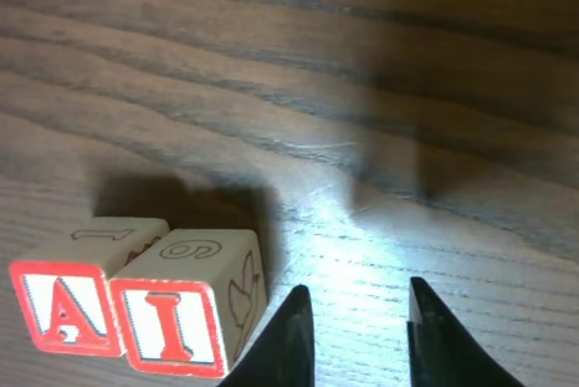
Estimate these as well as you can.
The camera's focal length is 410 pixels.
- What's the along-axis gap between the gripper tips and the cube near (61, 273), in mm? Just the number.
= 12
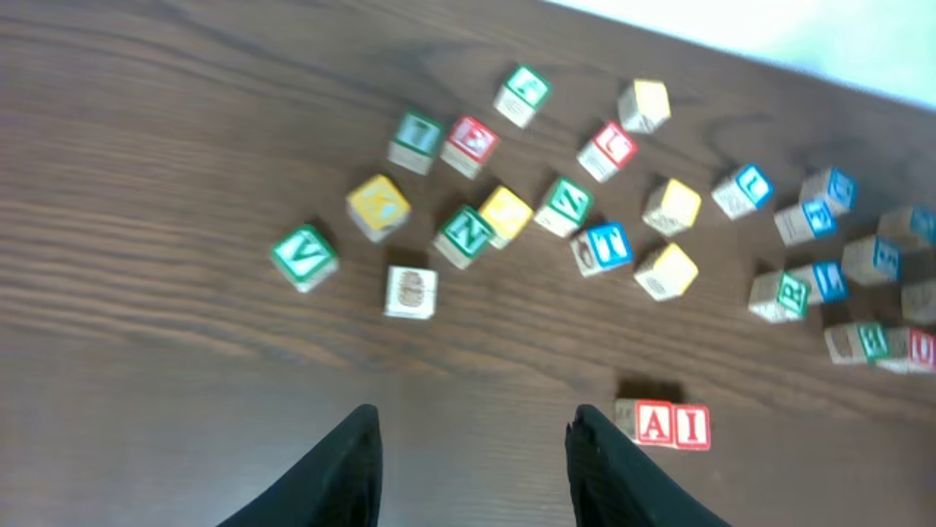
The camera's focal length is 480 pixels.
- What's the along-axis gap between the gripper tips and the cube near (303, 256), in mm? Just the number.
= 205
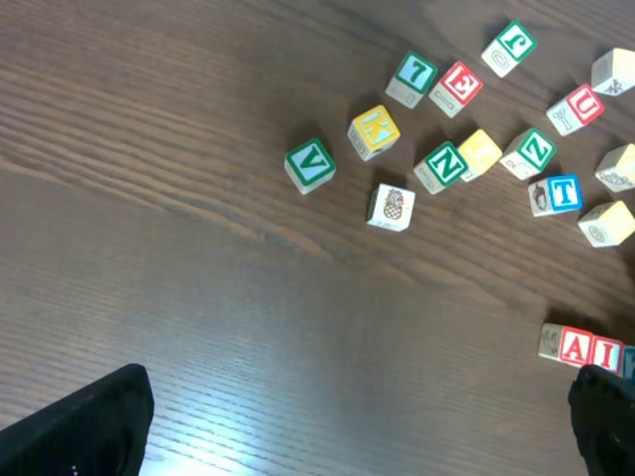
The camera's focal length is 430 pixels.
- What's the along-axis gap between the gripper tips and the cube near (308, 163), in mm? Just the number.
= 256
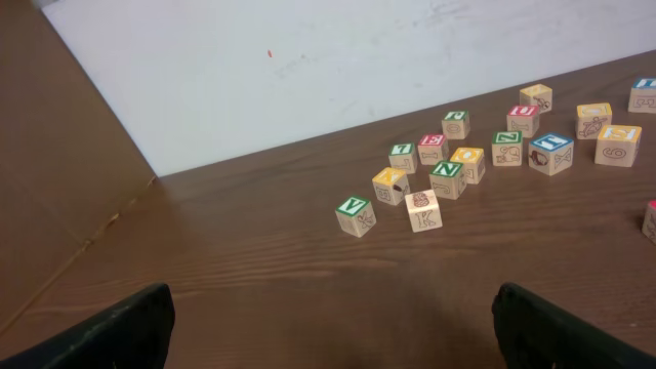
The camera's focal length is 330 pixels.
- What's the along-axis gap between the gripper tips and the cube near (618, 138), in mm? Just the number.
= 237
